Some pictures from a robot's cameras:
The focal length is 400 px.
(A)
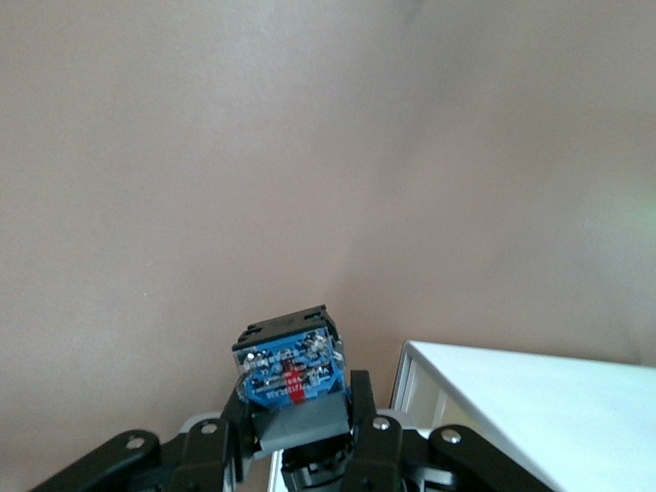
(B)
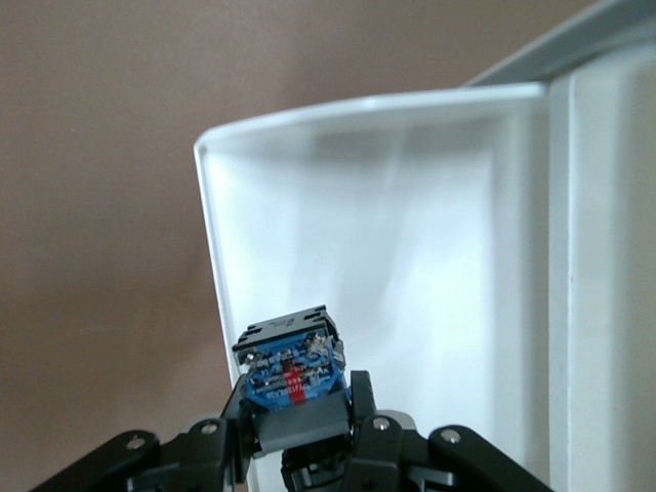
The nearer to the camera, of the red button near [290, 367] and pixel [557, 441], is the red button near [290, 367].
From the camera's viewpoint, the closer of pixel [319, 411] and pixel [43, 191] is pixel [319, 411].
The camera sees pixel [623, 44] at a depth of 185 millimetres.
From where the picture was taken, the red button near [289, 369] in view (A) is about 134 millimetres away.
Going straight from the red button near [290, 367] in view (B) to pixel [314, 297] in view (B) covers 102 millimetres.
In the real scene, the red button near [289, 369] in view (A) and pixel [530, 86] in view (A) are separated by 422 millimetres, point to point.
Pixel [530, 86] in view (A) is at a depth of 419 millimetres.
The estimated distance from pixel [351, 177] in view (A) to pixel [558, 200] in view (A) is 246 millimetres.
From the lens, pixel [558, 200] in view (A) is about 451 millimetres away.
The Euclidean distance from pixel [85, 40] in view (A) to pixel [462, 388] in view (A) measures 434 millimetres.
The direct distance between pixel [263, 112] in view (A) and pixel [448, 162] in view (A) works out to 195 millimetres.
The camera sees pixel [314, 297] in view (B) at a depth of 235 millimetres.
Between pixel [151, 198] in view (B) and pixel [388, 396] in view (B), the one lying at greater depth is pixel [151, 198] in view (B).
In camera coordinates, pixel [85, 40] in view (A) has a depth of 333 millimetres.
